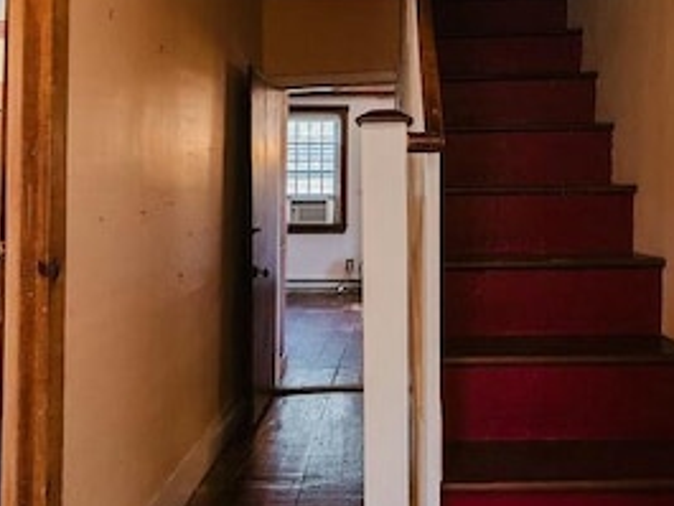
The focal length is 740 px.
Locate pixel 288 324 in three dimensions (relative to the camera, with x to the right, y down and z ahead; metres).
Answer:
(-0.45, 0.69, 7.54)

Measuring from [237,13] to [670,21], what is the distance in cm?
245

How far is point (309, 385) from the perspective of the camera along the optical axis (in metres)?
5.08

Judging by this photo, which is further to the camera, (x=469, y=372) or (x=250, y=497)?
(x=250, y=497)

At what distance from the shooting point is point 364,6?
4.53 m

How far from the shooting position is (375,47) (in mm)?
4528

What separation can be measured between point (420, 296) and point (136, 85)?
1.27 metres

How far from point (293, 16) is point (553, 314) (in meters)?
2.99

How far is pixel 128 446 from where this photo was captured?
8.30 ft

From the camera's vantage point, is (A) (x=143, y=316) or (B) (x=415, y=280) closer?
(B) (x=415, y=280)

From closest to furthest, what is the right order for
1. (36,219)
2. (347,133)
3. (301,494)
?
(36,219)
(301,494)
(347,133)

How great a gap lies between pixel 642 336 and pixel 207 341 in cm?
200

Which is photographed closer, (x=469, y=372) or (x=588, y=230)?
(x=469, y=372)

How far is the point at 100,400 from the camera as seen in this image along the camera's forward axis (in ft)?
7.46

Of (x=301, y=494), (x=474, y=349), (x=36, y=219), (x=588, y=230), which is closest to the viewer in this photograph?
(x=36, y=219)

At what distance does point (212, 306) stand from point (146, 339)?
38.6 inches

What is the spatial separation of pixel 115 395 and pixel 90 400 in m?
0.20

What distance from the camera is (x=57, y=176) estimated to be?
1.89 m

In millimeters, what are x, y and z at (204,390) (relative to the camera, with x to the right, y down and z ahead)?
(-592, 619, 3531)

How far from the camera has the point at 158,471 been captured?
2872 millimetres

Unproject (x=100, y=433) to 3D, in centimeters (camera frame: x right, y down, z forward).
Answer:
(-68, 52, 228)

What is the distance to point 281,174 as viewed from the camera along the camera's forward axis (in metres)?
4.74

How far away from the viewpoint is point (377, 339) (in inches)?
67.4
